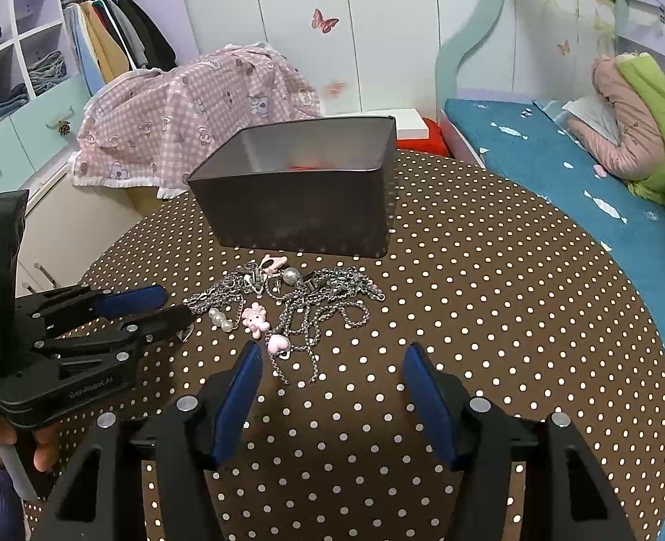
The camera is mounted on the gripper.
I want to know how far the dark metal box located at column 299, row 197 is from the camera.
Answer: around 7.0 inches
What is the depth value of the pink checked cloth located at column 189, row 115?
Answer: around 24.4 inches
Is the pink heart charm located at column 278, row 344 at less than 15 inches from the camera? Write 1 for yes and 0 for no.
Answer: 1
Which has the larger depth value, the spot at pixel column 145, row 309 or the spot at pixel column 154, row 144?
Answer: the spot at pixel column 154, row 144
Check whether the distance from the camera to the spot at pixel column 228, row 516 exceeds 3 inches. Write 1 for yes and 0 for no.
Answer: 1
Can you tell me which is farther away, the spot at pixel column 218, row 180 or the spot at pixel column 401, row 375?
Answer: the spot at pixel column 218, row 180
